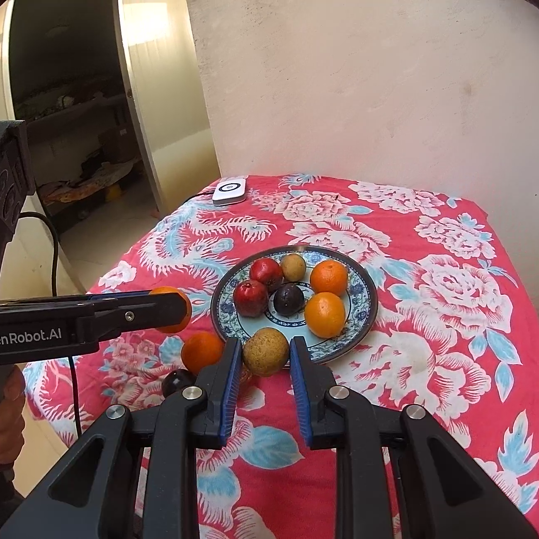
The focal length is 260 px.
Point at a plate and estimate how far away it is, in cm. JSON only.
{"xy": [364, 309], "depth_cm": 20.7}
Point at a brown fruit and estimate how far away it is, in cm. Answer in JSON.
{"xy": [265, 351], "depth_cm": 11.3}
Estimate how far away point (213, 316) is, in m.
0.216
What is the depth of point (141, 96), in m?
1.076
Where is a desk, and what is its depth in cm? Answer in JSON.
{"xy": [453, 373], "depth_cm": 15.1}
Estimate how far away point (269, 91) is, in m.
0.392
